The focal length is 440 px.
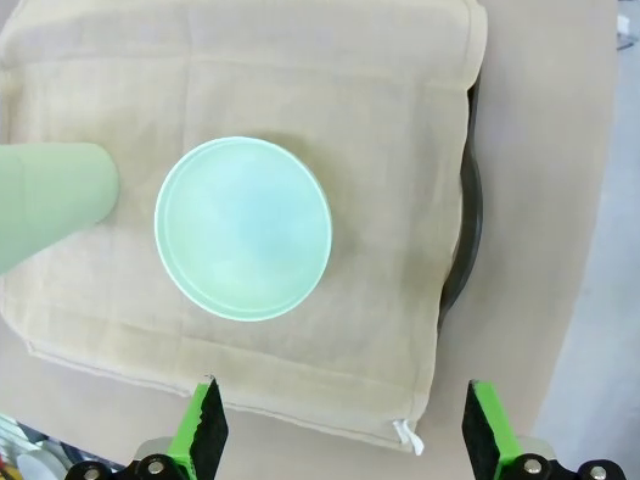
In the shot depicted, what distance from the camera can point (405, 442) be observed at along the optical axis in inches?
12.96

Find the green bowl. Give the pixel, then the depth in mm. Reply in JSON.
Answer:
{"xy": [242, 228], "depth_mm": 298}

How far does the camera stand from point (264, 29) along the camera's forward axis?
273mm

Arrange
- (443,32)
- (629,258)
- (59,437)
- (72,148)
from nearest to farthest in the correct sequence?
(443,32), (72,148), (59,437), (629,258)

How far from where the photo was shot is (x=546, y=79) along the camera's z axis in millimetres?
263

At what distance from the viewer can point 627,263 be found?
111.9cm

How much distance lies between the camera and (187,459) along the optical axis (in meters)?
0.098

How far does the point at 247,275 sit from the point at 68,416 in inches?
12.21

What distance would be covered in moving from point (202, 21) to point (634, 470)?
1.978m

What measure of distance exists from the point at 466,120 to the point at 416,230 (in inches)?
3.21

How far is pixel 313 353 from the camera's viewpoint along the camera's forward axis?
0.323 meters

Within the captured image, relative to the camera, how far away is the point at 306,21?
0.266 meters

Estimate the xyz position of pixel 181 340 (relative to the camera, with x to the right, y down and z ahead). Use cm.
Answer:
(-11.3, 8.0, 34.1)

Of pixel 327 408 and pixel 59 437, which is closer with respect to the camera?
pixel 327 408

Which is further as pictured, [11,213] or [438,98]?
[438,98]

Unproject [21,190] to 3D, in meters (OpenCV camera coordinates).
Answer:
(-0.169, -0.030, 0.209)

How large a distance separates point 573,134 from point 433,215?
118mm

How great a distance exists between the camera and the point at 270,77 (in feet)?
0.942
